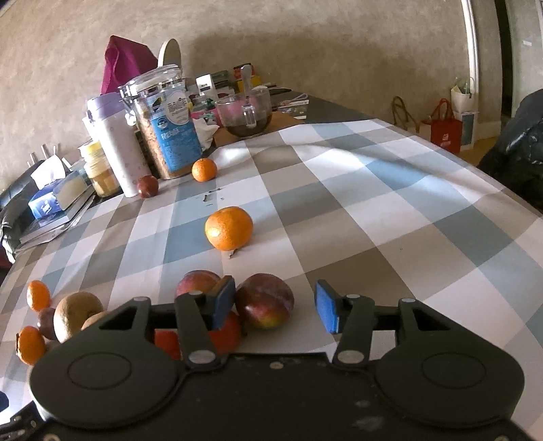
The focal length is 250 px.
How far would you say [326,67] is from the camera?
1349 mm

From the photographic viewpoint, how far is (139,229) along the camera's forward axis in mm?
299

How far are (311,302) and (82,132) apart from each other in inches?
69.08

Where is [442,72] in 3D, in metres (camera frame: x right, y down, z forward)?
(1.327, -1.213, 1.451)

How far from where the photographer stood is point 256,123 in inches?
15.48

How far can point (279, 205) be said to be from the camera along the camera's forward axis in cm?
27.5

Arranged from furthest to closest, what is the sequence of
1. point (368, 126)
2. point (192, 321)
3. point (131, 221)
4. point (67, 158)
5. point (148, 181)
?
point (67, 158)
point (368, 126)
point (148, 181)
point (131, 221)
point (192, 321)

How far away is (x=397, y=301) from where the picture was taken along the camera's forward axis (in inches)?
6.05

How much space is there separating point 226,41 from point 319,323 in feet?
4.98

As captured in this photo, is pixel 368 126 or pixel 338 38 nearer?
pixel 368 126

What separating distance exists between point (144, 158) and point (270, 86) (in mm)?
968

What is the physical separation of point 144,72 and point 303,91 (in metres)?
0.98

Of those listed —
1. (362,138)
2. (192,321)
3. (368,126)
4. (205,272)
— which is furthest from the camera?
(368,126)

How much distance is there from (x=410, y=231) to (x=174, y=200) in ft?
0.99

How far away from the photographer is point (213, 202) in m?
0.31

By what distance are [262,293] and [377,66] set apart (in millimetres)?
1789

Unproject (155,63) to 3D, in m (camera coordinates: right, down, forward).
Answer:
(-0.604, -0.781, 0.959)

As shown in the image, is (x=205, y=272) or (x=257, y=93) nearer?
(x=205, y=272)

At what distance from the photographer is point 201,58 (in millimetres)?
1178

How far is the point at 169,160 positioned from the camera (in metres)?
0.38

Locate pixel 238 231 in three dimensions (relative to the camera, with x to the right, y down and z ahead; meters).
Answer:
(-0.034, 0.008, 0.213)

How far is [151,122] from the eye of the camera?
34.1cm

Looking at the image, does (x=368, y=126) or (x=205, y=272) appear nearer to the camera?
(x=205, y=272)
